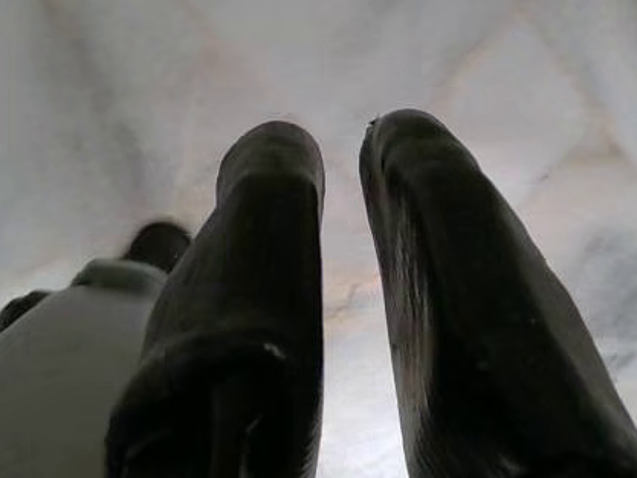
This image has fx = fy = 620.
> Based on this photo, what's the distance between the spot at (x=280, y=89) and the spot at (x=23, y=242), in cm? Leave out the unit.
28.9
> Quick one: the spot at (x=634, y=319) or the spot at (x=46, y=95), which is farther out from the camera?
spot at (x=634, y=319)
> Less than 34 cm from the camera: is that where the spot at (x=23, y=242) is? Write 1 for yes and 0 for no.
0
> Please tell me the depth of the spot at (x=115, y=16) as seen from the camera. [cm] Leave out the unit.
57.4
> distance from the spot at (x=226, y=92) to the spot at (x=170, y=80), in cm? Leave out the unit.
5.6
